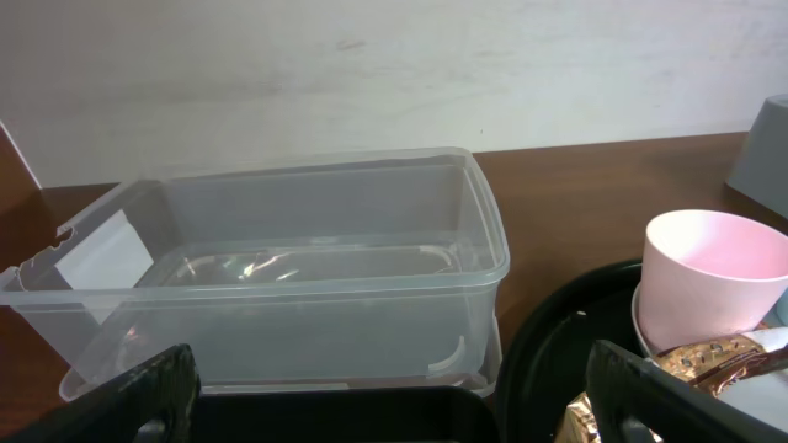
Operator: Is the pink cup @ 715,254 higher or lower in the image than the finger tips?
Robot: Higher.
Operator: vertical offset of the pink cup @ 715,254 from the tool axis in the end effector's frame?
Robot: Down: 6.6 centimetres.
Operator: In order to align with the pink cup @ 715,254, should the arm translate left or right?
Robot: Right.
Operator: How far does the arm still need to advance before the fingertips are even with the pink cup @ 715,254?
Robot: 16.2 centimetres.
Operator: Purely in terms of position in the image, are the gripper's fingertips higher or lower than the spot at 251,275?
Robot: Lower.
